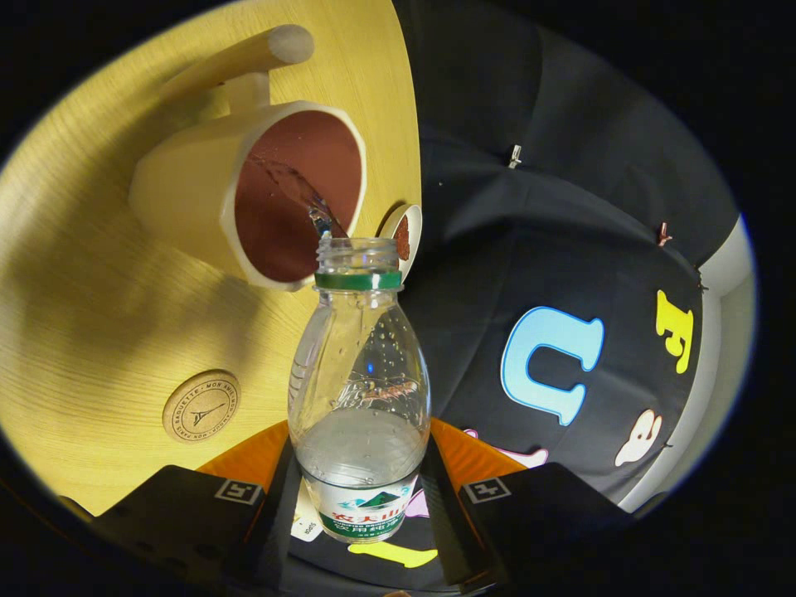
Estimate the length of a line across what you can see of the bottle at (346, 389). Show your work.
Physical size: about 5.5 cm
Edges: (288, 389), (428, 389)
Size in pixels = 428 - 288 = 140 px
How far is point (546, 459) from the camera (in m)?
0.49
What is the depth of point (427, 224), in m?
0.80
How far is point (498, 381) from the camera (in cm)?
58.1
